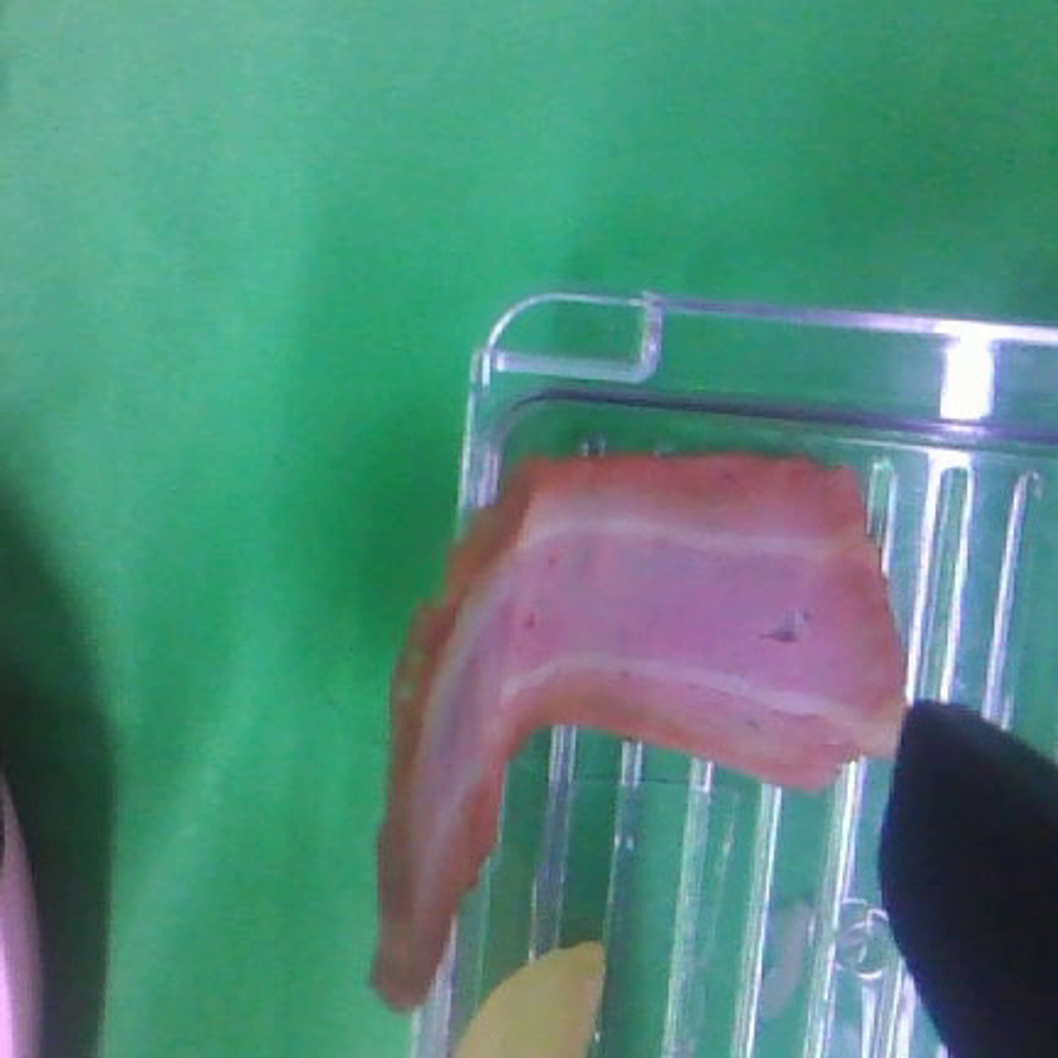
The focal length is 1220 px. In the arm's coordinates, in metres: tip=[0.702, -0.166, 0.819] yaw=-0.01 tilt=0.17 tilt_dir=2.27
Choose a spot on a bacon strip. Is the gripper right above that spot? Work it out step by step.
Bacon strip: at (650, 633)
Where the gripper would land: (467, 700)
Gap right in the image ≈ 0.025 m
Gap up in the image ≈ -0.011 m (measured in the arm's xy plane; from this camera angle, the point appears above the landing spot)
Image right, in the arm's axes = (cos(yaw), sin(yaw)) = (cos(-0.01), sin(-0.01)) = (1.000, -0.010)
Image up, in the arm's axes = (-sin(yaw), cos(yaw)) = (0.010, 1.000)
Move = gap right · image right + gap up · image up = 0.025 · (1.000, -0.010) + (-0.011) · (0.010, 1.000) = (0.025, -0.011) m
Target = tip + move = (0.702, -0.166) + (0.025, -0.011) = (0.727, -0.177) m
Length of the move = √(0.025² + (-0.011)²) = 0.027 m
Lined up (within 0.02 m)? 0.027 ≥ 0.02, so no
